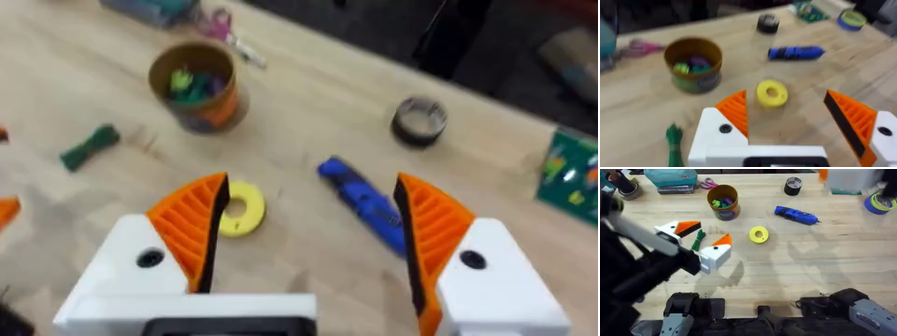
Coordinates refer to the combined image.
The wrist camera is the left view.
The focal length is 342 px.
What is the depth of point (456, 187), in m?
0.569
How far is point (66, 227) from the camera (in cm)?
53.1
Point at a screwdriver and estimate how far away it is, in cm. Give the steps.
Position in the image: (363, 201)
Edge pixels: (358, 215), (381, 192)
Size in the image = sqrt((381 - 358)^2 + (215 - 192)^2) = 33 px
True size: about 5.0 cm
Distance from the camera = focal length * true size / size in the image = 342 * 5.0 / 33 = 51.8 cm
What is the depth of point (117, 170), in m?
0.575
